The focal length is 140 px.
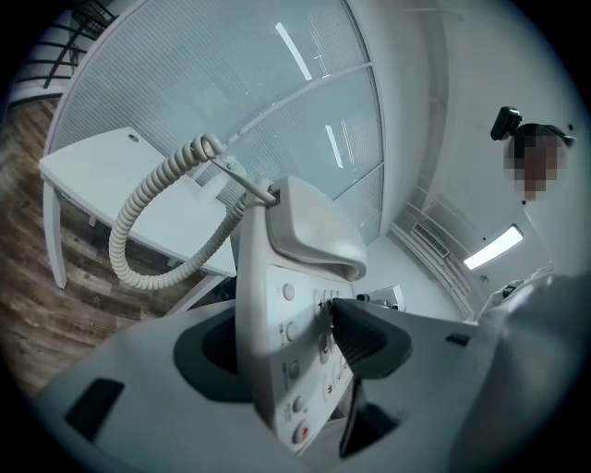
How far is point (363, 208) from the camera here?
1.890 metres

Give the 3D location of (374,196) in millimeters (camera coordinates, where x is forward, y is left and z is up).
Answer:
(1823, -1113, 560)

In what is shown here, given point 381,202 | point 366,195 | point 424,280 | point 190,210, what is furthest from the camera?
point 424,280

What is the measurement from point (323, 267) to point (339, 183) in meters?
1.414

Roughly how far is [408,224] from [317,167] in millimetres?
2991

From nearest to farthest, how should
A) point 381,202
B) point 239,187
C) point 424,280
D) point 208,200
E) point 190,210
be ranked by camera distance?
point 190,210
point 208,200
point 239,187
point 381,202
point 424,280

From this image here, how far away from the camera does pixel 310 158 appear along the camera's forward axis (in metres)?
1.007

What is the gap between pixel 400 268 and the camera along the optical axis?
2.775 meters

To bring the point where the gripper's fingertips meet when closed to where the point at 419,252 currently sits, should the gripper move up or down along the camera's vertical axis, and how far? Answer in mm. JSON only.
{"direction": "down", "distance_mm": 317}

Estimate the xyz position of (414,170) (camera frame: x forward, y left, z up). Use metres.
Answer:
(1.854, -2.014, 1.116)

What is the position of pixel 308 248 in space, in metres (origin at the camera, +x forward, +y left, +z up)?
(0.067, -0.006, -0.007)

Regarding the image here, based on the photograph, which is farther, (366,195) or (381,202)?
(381,202)

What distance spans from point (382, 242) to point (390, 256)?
0.383 metres

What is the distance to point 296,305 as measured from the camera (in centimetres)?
6.9

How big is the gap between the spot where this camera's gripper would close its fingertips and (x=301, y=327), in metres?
0.043

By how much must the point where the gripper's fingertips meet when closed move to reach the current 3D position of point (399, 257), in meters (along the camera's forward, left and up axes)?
(2.761, -2.428, -0.478)

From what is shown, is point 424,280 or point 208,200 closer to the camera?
point 208,200

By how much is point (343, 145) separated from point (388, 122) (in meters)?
0.611

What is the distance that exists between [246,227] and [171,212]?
22.59 inches

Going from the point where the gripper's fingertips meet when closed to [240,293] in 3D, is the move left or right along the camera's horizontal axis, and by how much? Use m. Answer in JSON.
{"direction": "left", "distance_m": 0.033}

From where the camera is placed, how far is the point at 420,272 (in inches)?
101.27

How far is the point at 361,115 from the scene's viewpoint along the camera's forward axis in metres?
0.900

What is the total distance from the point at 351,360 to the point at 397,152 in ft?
6.936

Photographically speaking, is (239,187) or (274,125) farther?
(239,187)

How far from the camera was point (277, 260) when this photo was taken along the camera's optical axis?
68mm

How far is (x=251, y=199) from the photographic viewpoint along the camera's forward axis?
0.234ft

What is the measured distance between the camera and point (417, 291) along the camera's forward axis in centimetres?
245.2
